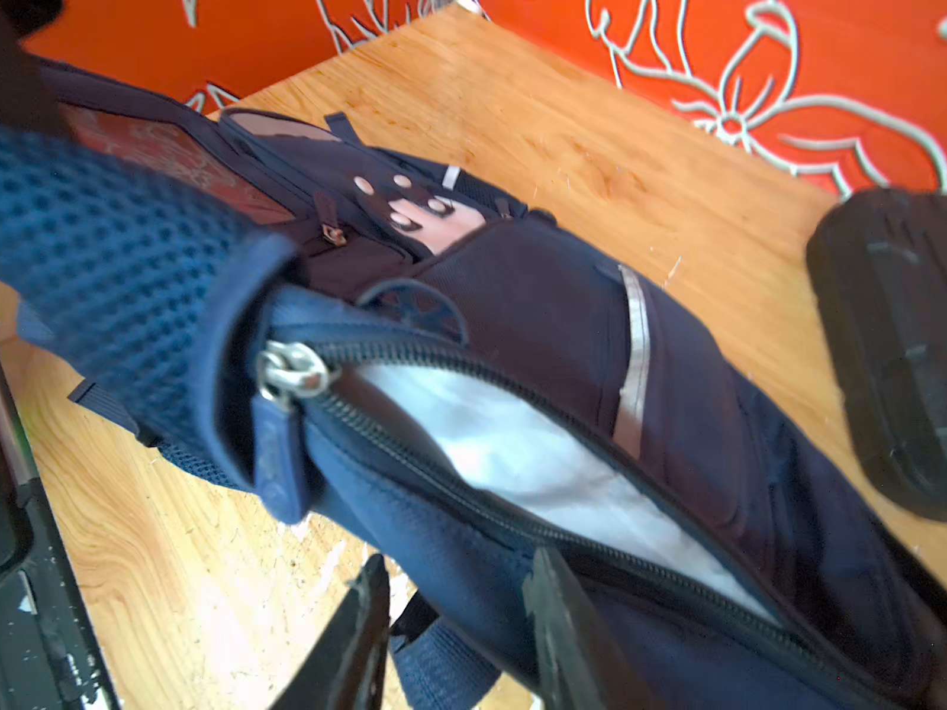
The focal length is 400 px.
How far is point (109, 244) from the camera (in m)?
0.069
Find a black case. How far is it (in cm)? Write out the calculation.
Position in the image: (927, 267)
Edges: (925, 194), (925, 516)
Span in the image = 516 - 194 = 322 px
Real span ≈ 24.3 cm
Distance from the camera = focal length · real span / span in the image = 400 · 24.3 / 322 = 30.2 cm
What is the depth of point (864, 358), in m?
0.292
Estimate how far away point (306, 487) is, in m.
0.089
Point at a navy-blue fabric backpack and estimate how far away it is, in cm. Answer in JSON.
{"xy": [359, 336], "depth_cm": 7.6}
